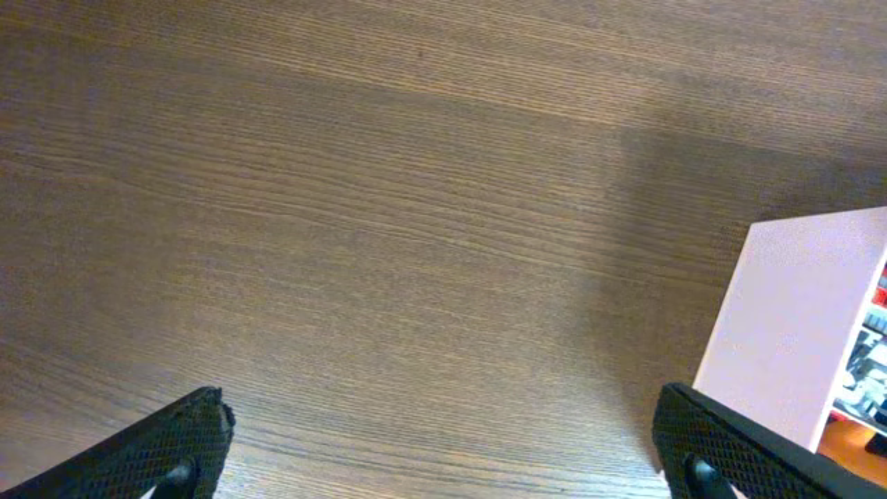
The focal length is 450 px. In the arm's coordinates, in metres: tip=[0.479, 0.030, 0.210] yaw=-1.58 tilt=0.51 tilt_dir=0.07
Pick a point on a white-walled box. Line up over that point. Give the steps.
White-walled box: pixel (808, 270)
Where the gripper would land: (456, 315)
Gap right in the image ≈ 0.190 m
Gap up in the image ≈ 0.033 m
Image right, in the arm's axes = (cos(yaw), sin(yaw)) = (cos(-1.58), sin(-1.58)) = (-0.009, -1.000)
Image up, in the arm's axes = (-sin(yaw), cos(yaw)) = (1.000, -0.009)
Move = gap right × image right + gap up × image up = 0.190 × (-0.009, -1.000) + 0.033 × (1.000, -0.009) = (0.031, -0.190) m
Goal = tip + move = (0.479, 0.030) + (0.031, -0.190) = (0.510, -0.160) m
Length of the move = √(0.031² + (-0.190)²) = 0.193 m
Lined up to begin with (within 0.02 m)? 0.193 ≥ 0.02, so no
